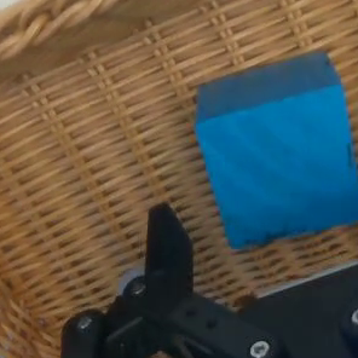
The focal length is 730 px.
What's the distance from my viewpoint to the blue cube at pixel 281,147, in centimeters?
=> 24.8
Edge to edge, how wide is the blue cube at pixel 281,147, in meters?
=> 0.050
